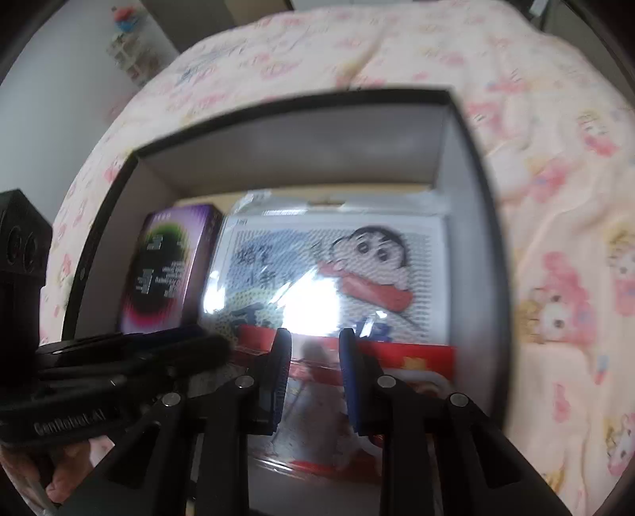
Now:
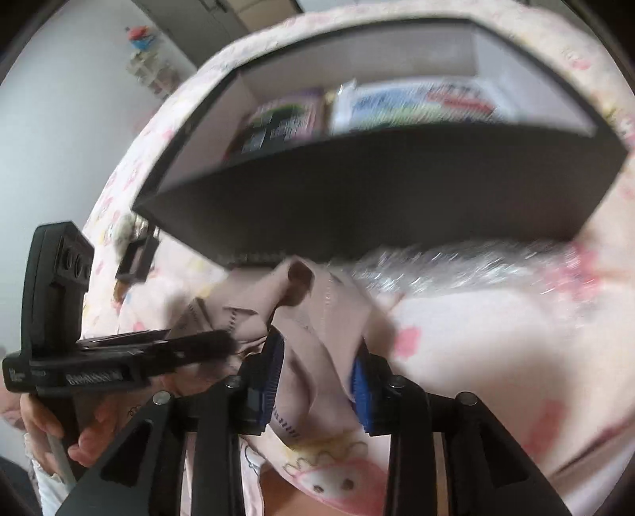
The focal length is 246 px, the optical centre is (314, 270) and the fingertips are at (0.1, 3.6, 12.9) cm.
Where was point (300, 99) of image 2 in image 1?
[189, 218]
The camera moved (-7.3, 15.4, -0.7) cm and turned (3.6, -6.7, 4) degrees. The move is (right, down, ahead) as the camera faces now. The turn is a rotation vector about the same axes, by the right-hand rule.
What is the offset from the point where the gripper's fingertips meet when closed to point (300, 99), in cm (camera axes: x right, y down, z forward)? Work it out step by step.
Match in image 1: (189, 218)
Lens distortion: too large to triangulate
Depth by eye ≈ 21.4 cm
Right of the camera ≈ -1.5 cm
Down from the camera ≈ -18.1 cm
From the fingertips = (right, down, depth) − fingertips = (-1.5, -18.1, 21.4) − (0.1, 3.6, 12.9) = (-1.6, -21.7, 8.5) cm
Is that point where the fingertips would close? no
